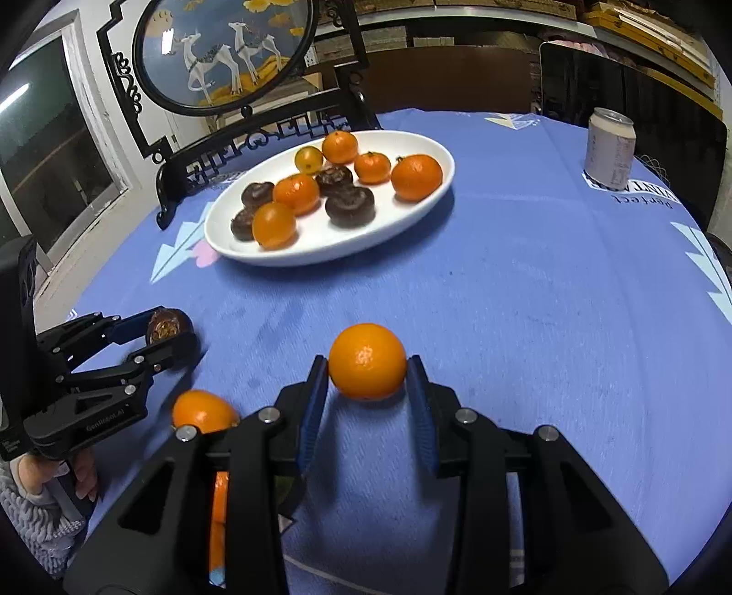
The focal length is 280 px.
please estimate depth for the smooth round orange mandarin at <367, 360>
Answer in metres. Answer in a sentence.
From the viewpoint of this photo, the smooth round orange mandarin at <367, 360> is 0.113m away.

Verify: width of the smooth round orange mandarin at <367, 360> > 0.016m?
Yep

